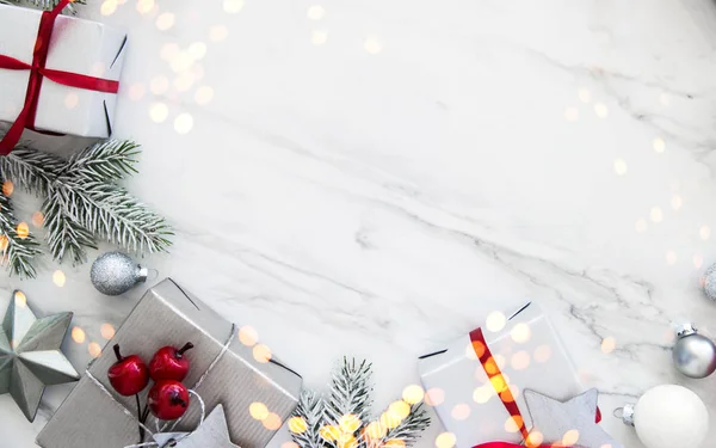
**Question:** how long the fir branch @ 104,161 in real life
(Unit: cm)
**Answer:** 5.0 centimetres.

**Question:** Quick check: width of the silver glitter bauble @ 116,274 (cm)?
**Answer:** 2.8 centimetres.

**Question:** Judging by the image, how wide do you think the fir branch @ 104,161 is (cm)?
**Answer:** 2.7 centimetres.

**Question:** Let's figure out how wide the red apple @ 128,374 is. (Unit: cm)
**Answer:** 2.4 centimetres.

